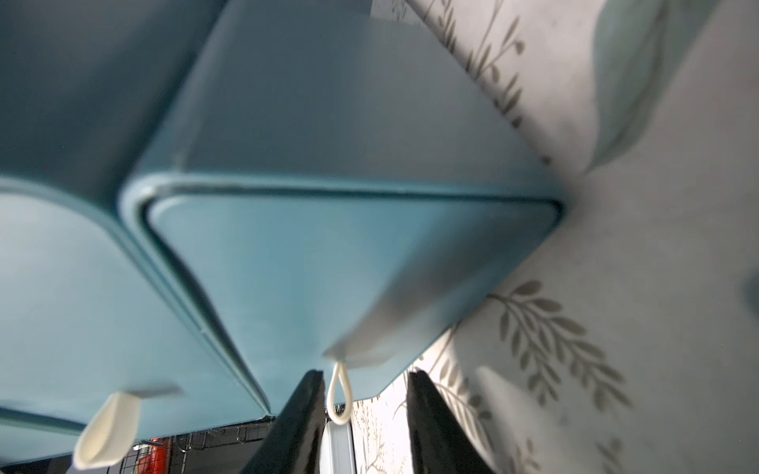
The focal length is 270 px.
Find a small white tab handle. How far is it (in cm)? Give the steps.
Position in the image: (106, 438)
Edges: (90, 421), (130, 448)
Span in pixels = √((130 − 90)² + (448 − 421)²) = 48 px
Physical span ≈ 1.5 cm
Distance from the camera = focal length × physical span / span in pixels = 270 × 1.5 / 48 = 8.4 cm
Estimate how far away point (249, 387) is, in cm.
10.7
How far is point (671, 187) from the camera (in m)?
0.041
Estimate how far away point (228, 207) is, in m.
0.039
